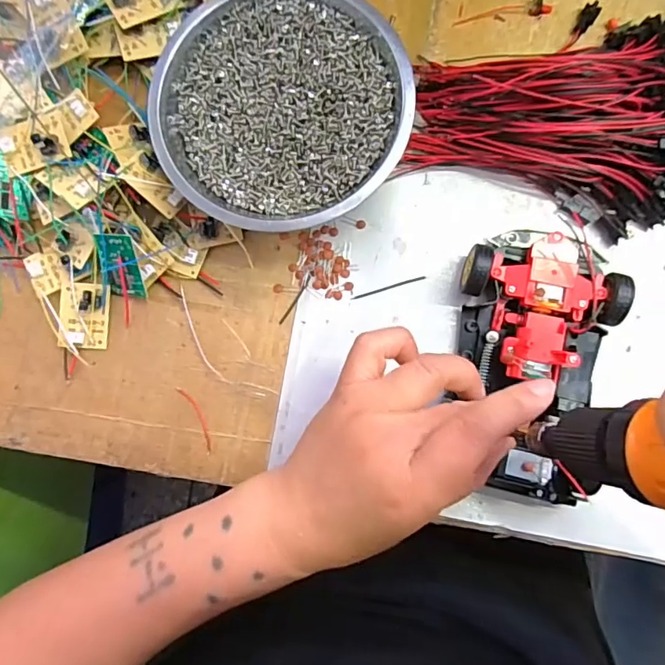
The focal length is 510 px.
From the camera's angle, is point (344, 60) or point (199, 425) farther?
point (199, 425)

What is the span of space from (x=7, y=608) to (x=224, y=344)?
17.0 cm

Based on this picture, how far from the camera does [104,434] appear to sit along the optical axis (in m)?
0.312

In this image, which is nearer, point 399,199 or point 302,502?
point 302,502

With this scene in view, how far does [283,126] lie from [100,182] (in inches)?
4.57

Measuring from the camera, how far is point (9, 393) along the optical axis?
0.316 meters

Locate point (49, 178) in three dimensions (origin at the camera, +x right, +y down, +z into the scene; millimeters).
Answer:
(-169, -92, 292)

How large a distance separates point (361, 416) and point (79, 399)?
19.1 centimetres

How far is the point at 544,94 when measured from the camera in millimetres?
275

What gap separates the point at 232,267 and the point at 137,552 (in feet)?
0.545

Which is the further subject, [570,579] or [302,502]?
[570,579]

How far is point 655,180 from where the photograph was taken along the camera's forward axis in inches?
11.31

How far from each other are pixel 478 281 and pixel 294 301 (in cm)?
10.9

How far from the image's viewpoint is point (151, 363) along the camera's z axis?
31.3cm

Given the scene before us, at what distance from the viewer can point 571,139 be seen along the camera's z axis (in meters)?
0.285

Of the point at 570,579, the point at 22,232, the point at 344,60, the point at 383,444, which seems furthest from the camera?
the point at 570,579

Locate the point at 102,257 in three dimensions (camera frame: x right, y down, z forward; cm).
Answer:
(-13.8, -4.5, 29.7)

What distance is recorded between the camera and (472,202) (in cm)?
31.1

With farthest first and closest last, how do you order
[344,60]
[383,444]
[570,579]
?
[570,579], [344,60], [383,444]

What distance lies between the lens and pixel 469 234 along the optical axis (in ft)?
1.014

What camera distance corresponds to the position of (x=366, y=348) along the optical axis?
240mm

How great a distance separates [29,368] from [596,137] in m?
0.364

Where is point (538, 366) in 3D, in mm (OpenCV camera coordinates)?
(109, 18, 273)
